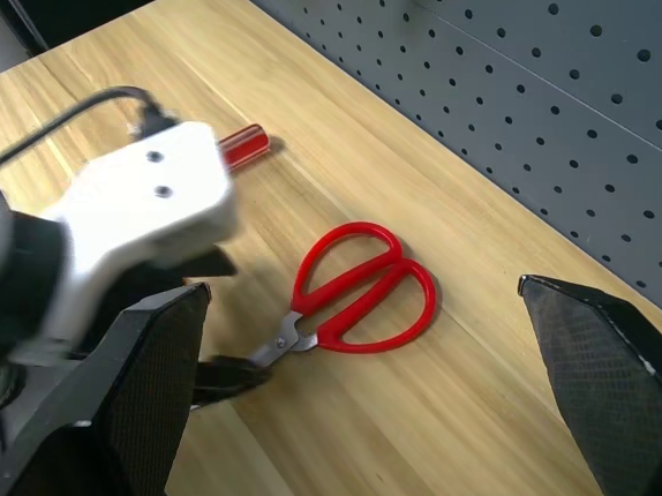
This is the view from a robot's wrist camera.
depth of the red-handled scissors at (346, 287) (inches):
11.3
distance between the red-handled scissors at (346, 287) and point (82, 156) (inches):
9.6
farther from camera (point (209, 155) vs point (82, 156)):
point (82, 156)
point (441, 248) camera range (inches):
12.0
